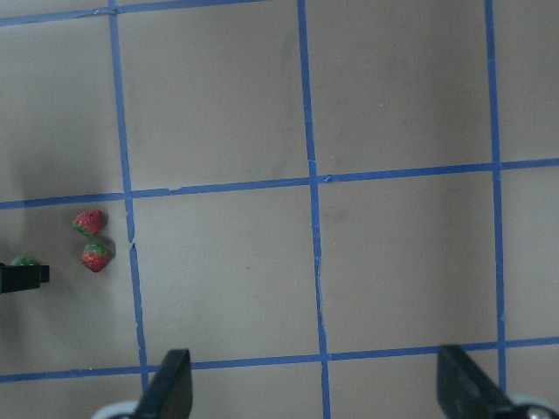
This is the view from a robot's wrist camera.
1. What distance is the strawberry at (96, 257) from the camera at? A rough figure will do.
0.51 m
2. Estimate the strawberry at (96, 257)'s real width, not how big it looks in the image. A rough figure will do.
0.03 m
